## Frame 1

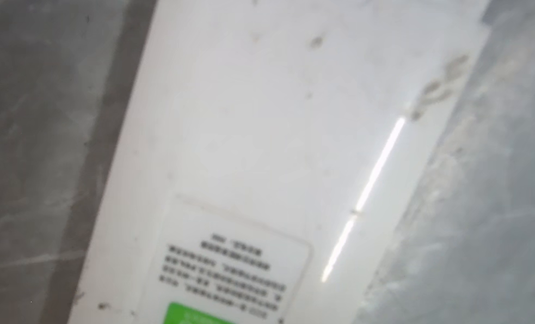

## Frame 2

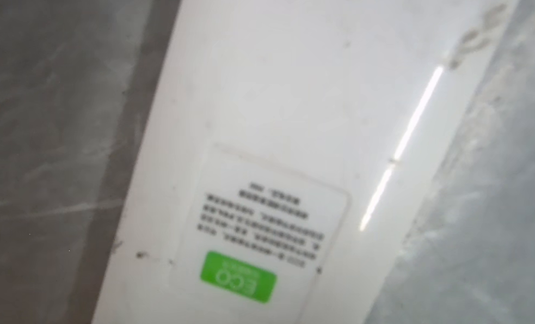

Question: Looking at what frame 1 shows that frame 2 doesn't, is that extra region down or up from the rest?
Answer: up

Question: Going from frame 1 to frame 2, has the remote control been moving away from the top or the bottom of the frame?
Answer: the bottom

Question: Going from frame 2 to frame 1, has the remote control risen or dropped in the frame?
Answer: dropped

